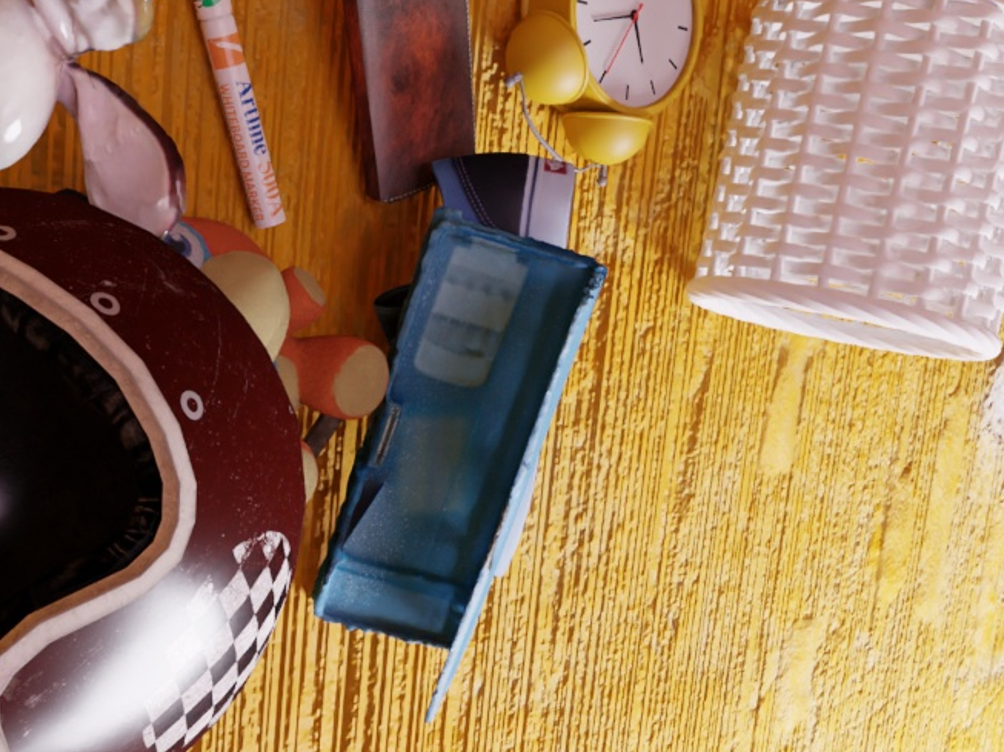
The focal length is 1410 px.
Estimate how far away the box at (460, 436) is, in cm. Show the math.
Edge pixels: (580, 253), (427, 722)
True size ~ 24.3 cm
Size in pixels = sqrt((580 - 427)**2 + (722 - 253)**2) = 493 px
Distance = focal length * true size / size in pixels = 1410 * 24.3 / 493 = 69.5 cm
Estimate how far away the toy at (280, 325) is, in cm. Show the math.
Edge pixels: (173, 226), (317, 485)
True size ~ 13.6 cm
Size in pixels = sqrt((317 - 173)**2 + (485 - 226)**2) = 296 px
Distance = focal length * true size / size in pixels = 1410 * 13.6 / 296 = 64.8 cm
